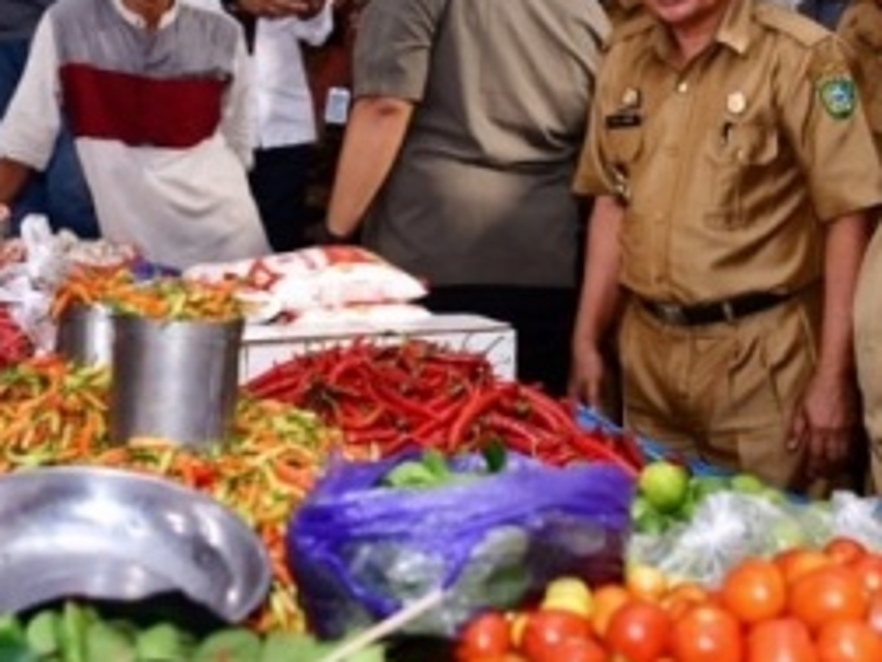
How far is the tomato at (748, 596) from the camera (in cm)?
237.9
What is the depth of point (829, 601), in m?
2.33
